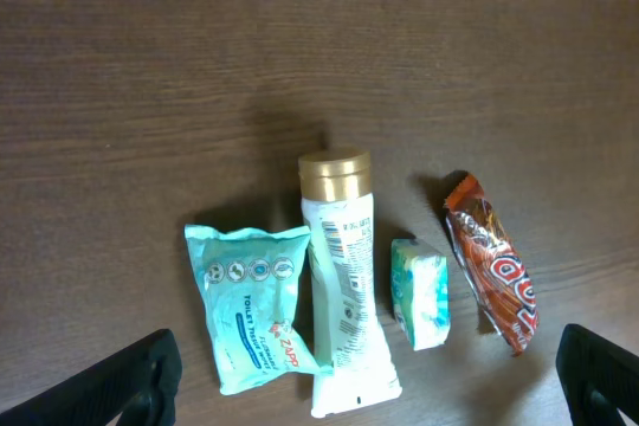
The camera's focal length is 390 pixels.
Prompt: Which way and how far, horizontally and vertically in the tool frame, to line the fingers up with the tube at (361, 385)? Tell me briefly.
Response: The gripper should go 0.7 centimeters left and 18.4 centimeters down.

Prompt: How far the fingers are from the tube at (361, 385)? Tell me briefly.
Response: The gap is 23.3 centimeters.

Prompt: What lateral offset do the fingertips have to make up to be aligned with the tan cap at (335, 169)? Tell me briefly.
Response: I'd say 2.2 centimeters left.

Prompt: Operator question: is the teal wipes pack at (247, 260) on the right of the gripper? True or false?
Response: False.

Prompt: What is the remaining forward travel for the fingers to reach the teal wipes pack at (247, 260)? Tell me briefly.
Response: Approx. 14.2 centimeters.

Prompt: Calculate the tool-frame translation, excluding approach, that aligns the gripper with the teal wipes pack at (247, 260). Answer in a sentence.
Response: It's 8.1 centimeters left and 6.7 centimeters down in the gripper's frame.

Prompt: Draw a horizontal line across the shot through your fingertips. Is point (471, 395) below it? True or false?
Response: True.

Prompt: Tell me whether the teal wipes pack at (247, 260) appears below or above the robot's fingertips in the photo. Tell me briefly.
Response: In the photo, the teal wipes pack at (247, 260) is above the robot's fingertips.

